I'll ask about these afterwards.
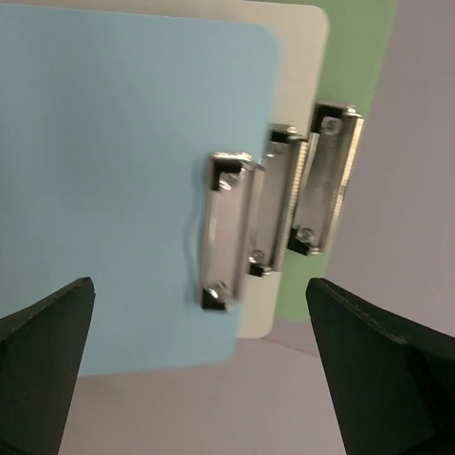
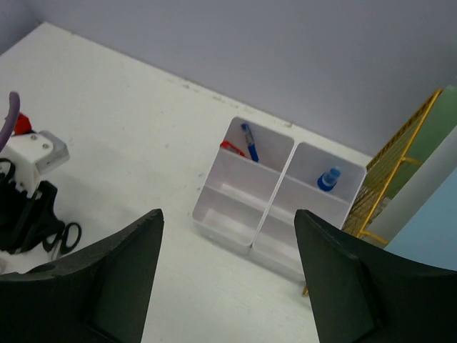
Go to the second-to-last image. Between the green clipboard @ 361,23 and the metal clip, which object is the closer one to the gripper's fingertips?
metal clip
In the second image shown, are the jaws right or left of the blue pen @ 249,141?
left
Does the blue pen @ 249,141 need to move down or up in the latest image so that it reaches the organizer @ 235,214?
down
